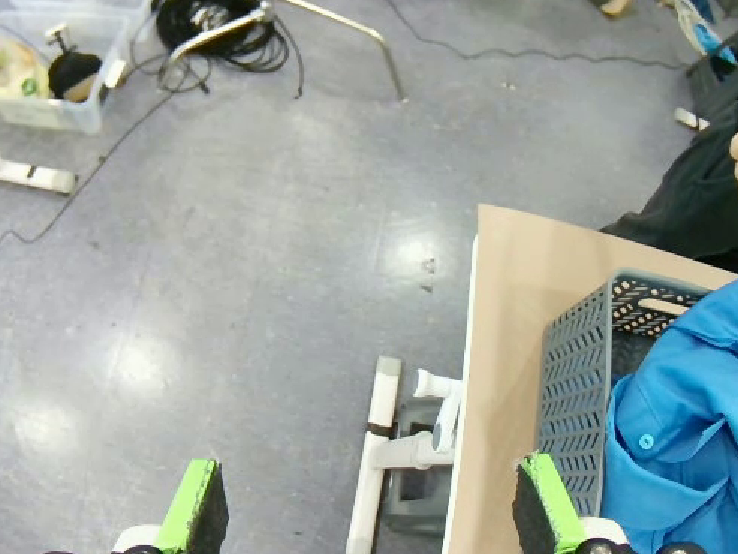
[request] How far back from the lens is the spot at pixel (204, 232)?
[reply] Somewhere near 54.8 in.
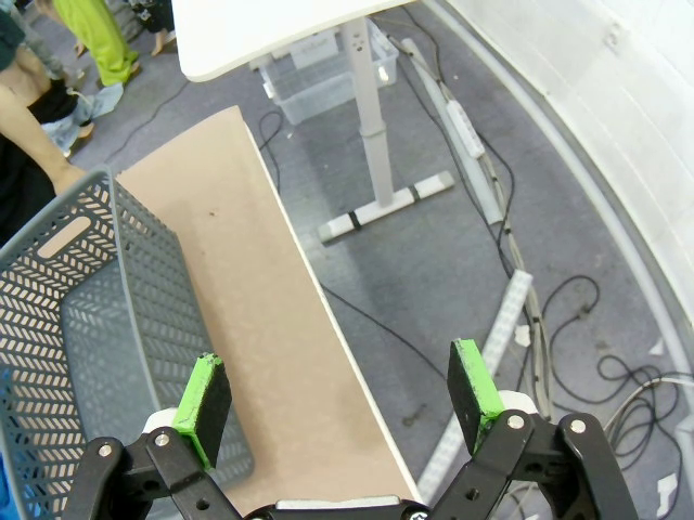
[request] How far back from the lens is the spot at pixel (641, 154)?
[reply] Somewhere near 37.3 in.
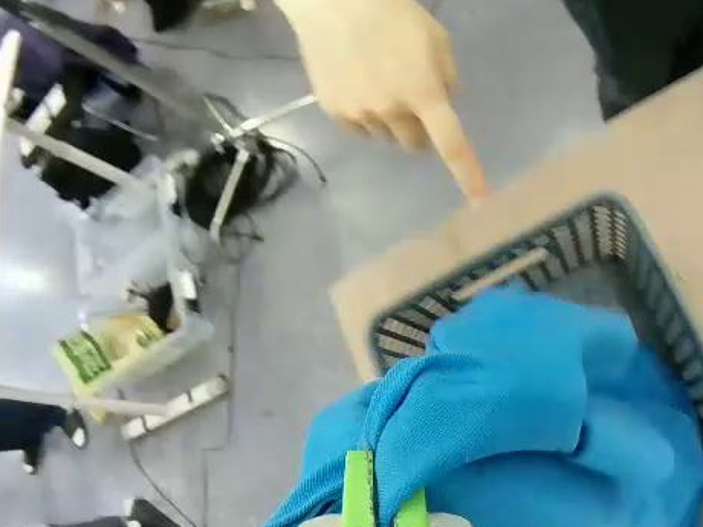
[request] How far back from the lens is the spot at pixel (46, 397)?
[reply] Somewhere near 54.1 in.
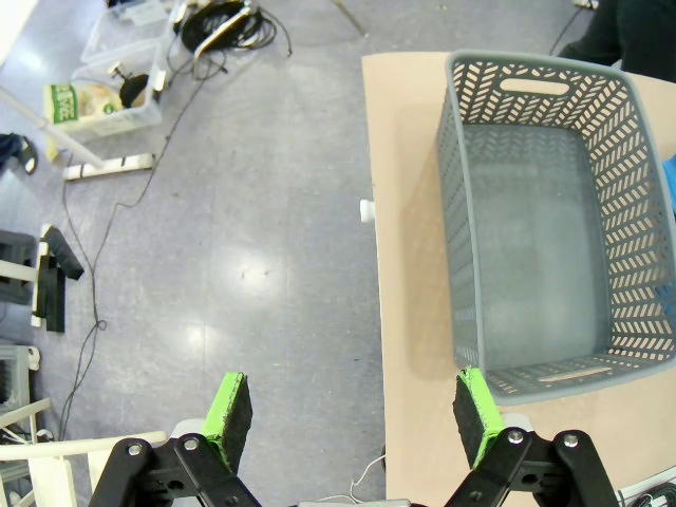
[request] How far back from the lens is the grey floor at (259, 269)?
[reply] Somewhere near 51.0 in.
